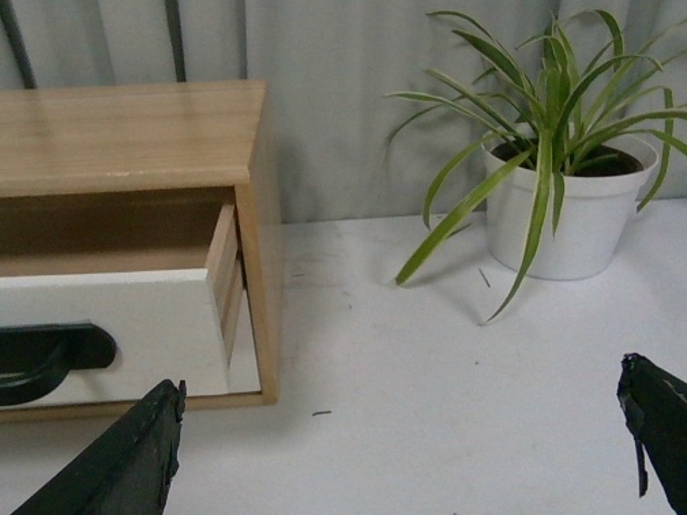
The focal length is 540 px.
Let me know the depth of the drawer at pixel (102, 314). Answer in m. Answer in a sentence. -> The drawer at pixel (102, 314) appears at a camera distance of 0.263 m.
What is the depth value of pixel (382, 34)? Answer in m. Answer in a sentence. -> The camera sees pixel (382, 34) at a depth of 0.602 m.
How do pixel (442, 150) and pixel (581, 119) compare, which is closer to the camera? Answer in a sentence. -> Of pixel (442, 150) and pixel (581, 119), the shallower in depth is pixel (581, 119).
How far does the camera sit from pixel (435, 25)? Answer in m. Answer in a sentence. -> Measured from the camera, pixel (435, 25) is 0.603 m away.
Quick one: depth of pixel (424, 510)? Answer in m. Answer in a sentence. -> By my estimate, pixel (424, 510) is 0.367 m from the camera.
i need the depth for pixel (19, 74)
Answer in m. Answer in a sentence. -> From where the picture was taken, pixel (19, 74) is about 0.584 m away.
